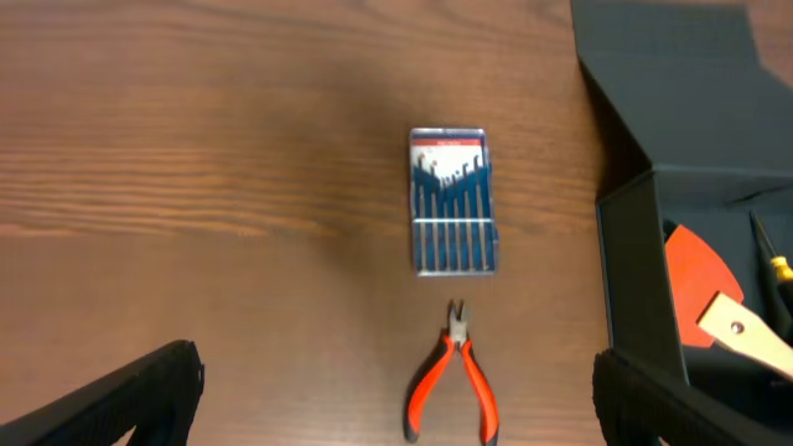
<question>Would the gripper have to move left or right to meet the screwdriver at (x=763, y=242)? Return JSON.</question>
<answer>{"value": "right"}</answer>
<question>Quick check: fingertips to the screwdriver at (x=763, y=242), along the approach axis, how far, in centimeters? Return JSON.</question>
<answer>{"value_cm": 24.8}</answer>
